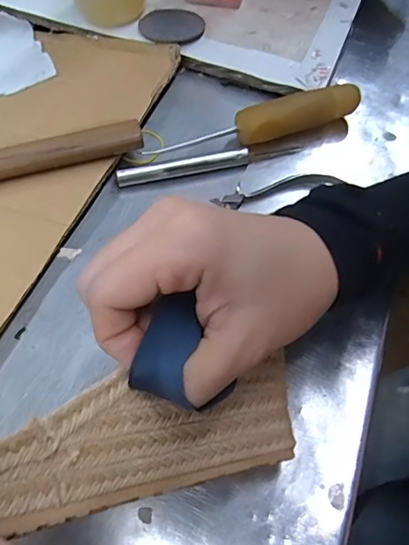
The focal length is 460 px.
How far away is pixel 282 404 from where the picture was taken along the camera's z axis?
0.225 meters

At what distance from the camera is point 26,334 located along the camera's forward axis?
0.274 metres

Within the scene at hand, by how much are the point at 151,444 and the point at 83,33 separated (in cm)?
38.1

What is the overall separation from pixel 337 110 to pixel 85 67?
220 millimetres

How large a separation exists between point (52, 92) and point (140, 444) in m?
0.317

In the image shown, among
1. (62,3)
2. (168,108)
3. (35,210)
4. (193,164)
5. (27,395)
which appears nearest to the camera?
(27,395)

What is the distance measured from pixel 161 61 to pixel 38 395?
28.7cm

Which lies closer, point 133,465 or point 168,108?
point 133,465

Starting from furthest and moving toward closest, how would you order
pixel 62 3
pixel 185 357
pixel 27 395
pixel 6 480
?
1. pixel 62 3
2. pixel 27 395
3. pixel 185 357
4. pixel 6 480

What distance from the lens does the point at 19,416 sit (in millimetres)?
250

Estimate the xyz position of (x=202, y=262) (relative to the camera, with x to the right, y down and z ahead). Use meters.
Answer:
(-0.001, -0.004, 0.165)

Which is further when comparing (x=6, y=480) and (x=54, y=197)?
(x=54, y=197)

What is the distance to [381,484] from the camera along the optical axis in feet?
1.249

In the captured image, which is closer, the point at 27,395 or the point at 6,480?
the point at 6,480

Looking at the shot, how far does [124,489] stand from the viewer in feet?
0.575

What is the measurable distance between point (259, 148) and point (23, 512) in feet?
0.968

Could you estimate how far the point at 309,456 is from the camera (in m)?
0.251

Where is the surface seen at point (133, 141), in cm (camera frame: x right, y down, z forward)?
(-5.0, -9.3, 32.7)

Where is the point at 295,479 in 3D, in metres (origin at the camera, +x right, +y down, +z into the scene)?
(0.049, 0.110, 0.247)

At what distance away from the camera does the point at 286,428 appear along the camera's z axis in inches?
8.69

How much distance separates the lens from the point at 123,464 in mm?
179

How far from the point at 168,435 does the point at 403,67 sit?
406 millimetres

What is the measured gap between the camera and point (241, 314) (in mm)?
175
